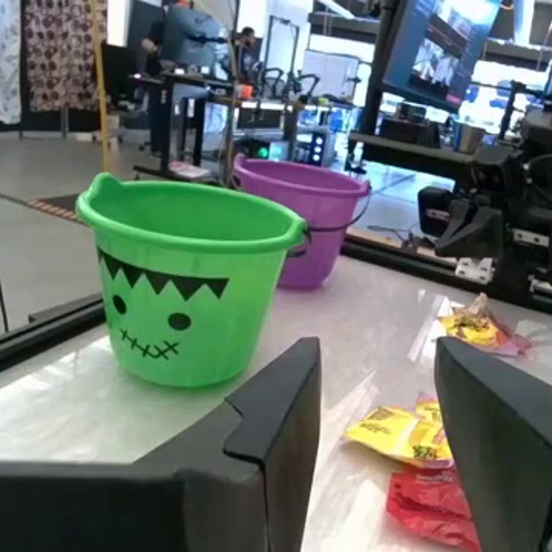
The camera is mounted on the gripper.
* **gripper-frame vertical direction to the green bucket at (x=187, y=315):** Down.
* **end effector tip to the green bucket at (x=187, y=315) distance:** 27.6cm.
